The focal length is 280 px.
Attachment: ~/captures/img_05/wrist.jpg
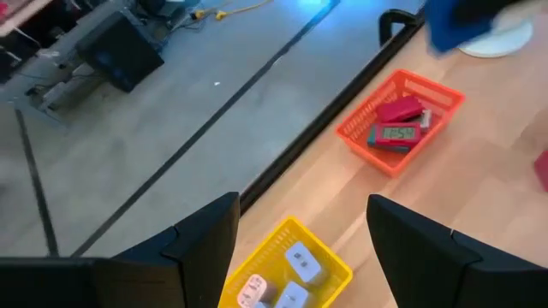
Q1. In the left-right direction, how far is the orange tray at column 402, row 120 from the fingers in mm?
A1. right by 184mm

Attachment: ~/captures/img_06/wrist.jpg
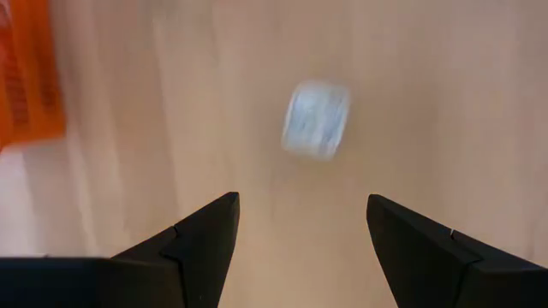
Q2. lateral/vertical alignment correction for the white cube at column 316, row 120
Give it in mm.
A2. right by 12mm; up by 22mm

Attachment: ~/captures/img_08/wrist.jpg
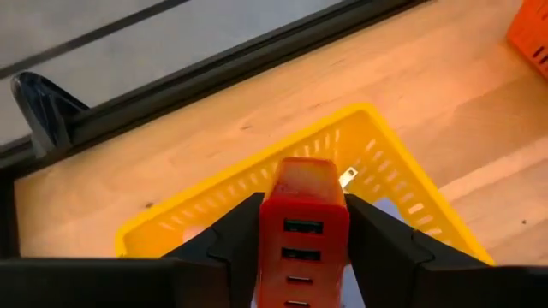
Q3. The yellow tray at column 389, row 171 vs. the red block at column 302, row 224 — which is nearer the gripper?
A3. the red block

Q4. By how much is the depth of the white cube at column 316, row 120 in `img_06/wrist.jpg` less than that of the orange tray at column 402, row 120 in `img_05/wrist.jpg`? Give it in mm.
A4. 279mm

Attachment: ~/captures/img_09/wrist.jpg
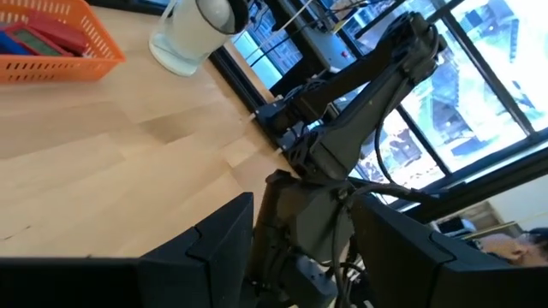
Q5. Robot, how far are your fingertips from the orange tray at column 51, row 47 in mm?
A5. 415mm

